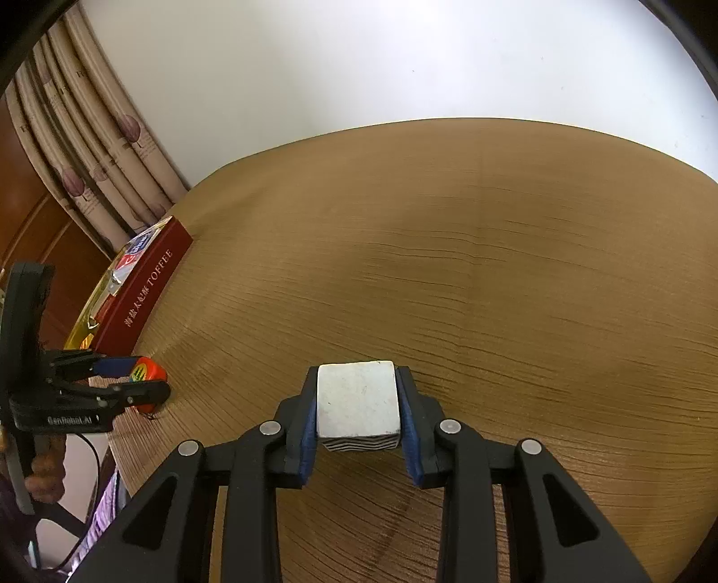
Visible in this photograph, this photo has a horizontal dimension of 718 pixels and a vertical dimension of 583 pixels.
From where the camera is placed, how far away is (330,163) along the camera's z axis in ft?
1.178

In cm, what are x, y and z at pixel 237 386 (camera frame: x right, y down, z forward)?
(-8.0, 5.6, 17.5)

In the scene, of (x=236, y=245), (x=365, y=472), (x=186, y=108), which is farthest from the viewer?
(x=186, y=108)

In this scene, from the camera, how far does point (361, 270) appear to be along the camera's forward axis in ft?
0.668

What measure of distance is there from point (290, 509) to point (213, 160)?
0.884 m

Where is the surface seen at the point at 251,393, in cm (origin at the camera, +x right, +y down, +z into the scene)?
(-6.6, 5.8, 16.8)

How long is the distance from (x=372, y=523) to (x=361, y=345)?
102 mm

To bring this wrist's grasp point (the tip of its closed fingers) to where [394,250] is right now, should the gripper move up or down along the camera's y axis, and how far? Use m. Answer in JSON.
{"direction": "up", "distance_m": 0.078}

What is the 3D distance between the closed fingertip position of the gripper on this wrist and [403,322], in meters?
0.053

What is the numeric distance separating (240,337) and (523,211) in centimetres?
25.2

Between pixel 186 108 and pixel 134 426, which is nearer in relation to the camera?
pixel 134 426

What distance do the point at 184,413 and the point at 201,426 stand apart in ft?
0.086

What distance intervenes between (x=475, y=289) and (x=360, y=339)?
0.078m

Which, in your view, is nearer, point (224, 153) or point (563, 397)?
point (563, 397)

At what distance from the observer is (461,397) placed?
0.414 ft

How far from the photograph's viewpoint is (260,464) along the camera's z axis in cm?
6.1

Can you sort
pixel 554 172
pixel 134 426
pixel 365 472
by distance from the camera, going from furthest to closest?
pixel 554 172 → pixel 134 426 → pixel 365 472

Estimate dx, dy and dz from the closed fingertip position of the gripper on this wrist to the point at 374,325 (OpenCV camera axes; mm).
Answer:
(12, -24, 41)

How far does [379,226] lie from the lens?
0.230 metres

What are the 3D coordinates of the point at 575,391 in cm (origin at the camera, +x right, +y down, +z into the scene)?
(11.4, 4.5, 10.3)

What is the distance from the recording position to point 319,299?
19.9cm

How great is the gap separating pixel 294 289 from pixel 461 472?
18.2 cm

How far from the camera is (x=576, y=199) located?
17.7 centimetres

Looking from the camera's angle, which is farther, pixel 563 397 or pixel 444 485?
pixel 563 397

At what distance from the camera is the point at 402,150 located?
0.321 m

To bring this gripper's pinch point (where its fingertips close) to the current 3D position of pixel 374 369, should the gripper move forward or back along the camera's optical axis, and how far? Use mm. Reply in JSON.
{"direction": "back", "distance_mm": 26}

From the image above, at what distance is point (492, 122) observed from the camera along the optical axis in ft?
1.030
